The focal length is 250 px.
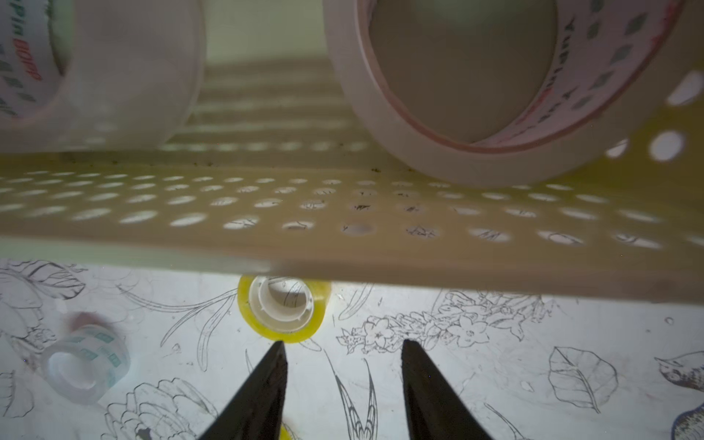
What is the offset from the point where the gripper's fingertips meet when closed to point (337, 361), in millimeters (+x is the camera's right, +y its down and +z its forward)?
(-5, 35, 62)

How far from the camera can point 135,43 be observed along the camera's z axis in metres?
0.088

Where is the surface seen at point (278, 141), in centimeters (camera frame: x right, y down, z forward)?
(-3.3, -3.5, 12.3)

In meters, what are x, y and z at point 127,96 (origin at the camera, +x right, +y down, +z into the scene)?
(-0.084, -0.043, 0.095)

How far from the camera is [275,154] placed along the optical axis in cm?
12.5

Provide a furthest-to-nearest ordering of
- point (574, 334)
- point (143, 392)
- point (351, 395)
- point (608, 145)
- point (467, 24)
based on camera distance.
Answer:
1. point (143, 392)
2. point (351, 395)
3. point (574, 334)
4. point (467, 24)
5. point (608, 145)

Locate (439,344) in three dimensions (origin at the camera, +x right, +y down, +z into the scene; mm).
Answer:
(55, 70, 145)

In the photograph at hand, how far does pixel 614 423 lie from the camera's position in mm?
145

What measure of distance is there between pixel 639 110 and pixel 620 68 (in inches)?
0.54

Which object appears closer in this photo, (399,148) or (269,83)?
(399,148)

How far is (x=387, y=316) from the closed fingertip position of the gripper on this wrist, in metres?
0.055

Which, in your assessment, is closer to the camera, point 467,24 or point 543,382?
point 467,24

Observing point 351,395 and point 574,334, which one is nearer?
point 574,334

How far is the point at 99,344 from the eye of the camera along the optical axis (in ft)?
0.555

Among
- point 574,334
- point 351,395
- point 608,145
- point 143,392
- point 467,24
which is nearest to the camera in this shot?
point 608,145

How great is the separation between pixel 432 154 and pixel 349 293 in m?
0.094

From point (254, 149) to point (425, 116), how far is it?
0.277 ft

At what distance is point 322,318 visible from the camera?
13.7 centimetres

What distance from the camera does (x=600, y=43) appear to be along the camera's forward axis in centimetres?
8.1

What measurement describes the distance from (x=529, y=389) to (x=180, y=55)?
24.2 centimetres

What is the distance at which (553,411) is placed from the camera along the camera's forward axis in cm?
14.8

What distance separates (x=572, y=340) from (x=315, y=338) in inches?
5.68

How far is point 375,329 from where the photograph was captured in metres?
0.148

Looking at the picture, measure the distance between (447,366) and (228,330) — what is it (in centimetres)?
13.9

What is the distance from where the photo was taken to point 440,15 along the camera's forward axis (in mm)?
103

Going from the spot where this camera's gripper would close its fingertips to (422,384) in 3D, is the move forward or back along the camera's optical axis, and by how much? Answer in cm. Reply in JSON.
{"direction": "back", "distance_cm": 2.2}

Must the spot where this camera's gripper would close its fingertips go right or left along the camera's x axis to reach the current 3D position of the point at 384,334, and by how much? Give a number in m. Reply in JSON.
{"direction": "right", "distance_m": 0.022}
